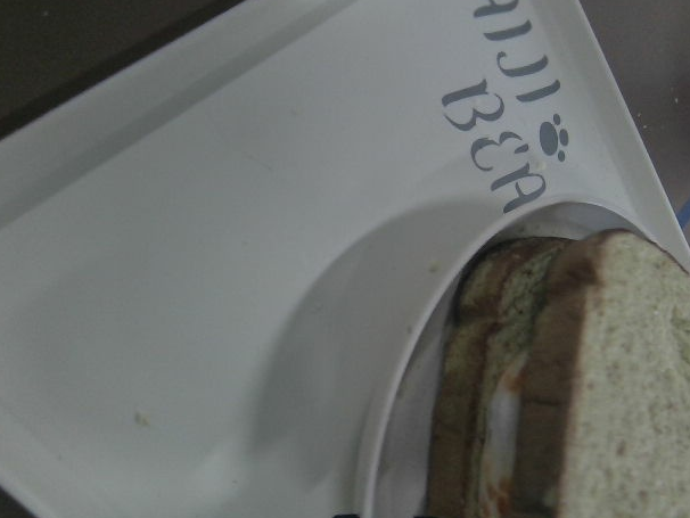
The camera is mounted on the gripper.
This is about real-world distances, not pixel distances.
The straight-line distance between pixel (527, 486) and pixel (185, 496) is 10.1 cm.
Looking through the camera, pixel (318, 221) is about 18.4 cm away.
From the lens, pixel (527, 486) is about 15.0 cm away.
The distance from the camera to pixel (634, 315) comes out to 16.6 cm.
